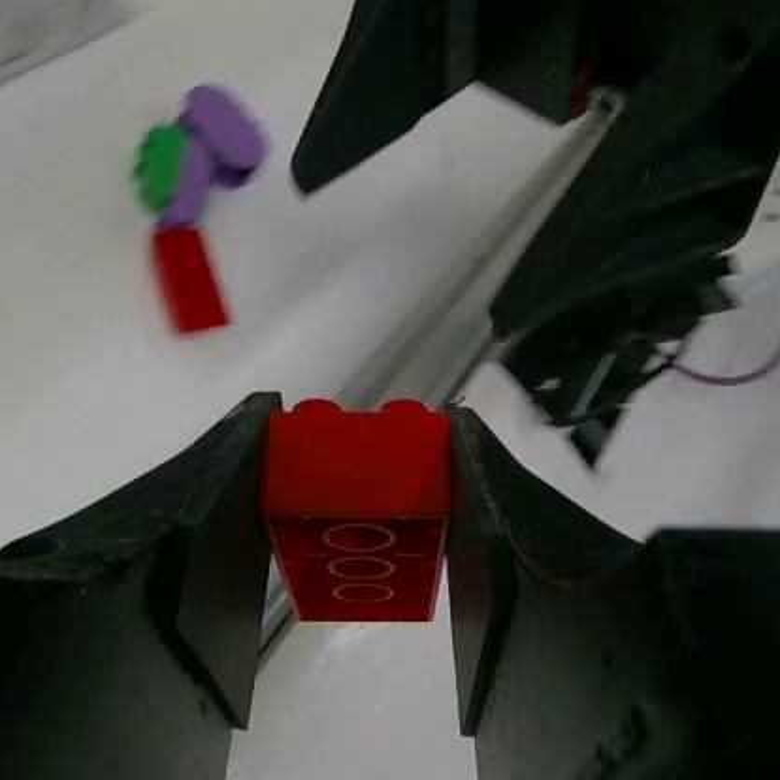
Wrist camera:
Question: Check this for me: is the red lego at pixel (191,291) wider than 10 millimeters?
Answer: Yes.

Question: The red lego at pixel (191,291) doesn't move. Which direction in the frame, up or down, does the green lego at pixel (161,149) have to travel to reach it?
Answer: down

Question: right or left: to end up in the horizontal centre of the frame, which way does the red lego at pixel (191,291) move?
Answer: right

